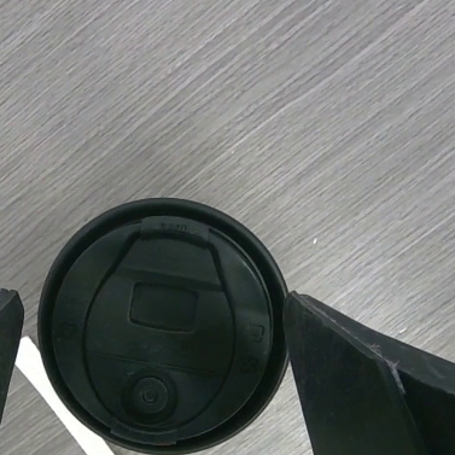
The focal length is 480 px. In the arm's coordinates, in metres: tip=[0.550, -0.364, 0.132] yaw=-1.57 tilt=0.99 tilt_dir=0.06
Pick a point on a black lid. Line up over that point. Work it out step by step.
Black lid: at (163, 342)
Going straight down, the gripper lands at: (153, 303)
Offset right in the image ≈ 0.004 m
Offset up in the image ≈ -0.012 m
Image right, in the arm's axes = (cos(yaw), sin(yaw)) = (cos(-1.57), sin(-1.57)) = (0.001, -1.000)
Image up, in the arm's axes = (-sin(yaw), cos(yaw)) = (1.000, 0.001)
Move = offset right · image right + offset up · image up = 0.004 · (0.001, -1.000) + (-0.012) · (1.000, 0.001) = (-0.012, -0.004) m
New position = tip + move = (0.550, -0.364) + (-0.012, -0.004) = (0.538, -0.368) m
Distance to move = √((-0.012)² + (-0.004)²) = 0.013 m
Lined up already (within 0.02 m)? 0.013 < 0.02, so yes
